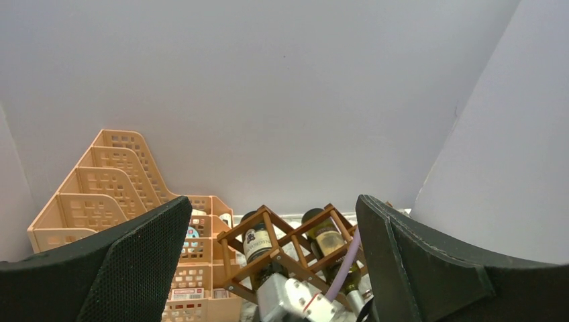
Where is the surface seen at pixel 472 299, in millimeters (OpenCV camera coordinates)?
(39, 28, 60)

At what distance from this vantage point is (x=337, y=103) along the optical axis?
2.591 feet

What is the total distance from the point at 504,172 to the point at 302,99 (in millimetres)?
599

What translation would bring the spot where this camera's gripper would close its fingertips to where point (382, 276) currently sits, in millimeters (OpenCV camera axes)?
(44, 25, -37)

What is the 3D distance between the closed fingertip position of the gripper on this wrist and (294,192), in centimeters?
78.0

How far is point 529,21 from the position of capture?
0.753m

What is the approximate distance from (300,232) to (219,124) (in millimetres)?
332

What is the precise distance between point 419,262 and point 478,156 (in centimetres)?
96.6

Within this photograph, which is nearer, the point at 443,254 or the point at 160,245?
the point at 443,254

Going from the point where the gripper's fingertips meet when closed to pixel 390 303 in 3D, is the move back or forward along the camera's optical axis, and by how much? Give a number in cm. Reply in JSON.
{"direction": "back", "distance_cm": 4.4}

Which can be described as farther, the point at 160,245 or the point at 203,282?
the point at 203,282

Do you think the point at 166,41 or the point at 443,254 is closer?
the point at 443,254

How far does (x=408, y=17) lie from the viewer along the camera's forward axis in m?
0.711

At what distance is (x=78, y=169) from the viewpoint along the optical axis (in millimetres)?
523

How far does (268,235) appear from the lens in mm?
545

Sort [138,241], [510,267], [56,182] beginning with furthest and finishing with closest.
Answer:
[56,182], [138,241], [510,267]

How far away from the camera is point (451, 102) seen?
2.947 ft

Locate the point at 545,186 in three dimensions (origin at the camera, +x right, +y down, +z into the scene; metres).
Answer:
(0.639, 0.055, 0.712)

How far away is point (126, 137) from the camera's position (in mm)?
674

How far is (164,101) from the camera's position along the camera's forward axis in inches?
26.17

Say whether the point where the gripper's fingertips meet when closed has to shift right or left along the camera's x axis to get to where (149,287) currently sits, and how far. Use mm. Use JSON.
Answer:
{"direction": "left", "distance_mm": 42}

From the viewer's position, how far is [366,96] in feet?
2.632

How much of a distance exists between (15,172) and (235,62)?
53.8 centimetres

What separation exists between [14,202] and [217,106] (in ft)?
1.592

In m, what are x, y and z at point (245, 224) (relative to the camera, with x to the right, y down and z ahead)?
(-0.085, 0.123, 0.596)

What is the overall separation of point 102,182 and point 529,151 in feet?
3.291

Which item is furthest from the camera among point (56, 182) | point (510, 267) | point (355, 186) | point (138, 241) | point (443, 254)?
point (355, 186)
